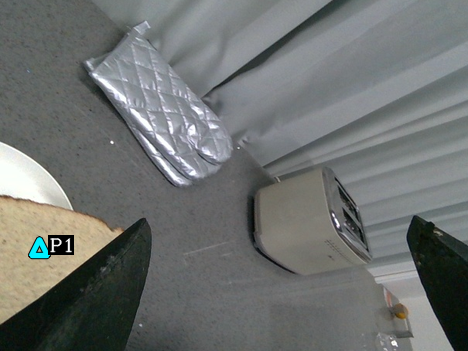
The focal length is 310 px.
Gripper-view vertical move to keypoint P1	Down
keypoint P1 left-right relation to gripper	Left
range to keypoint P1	26.1 cm
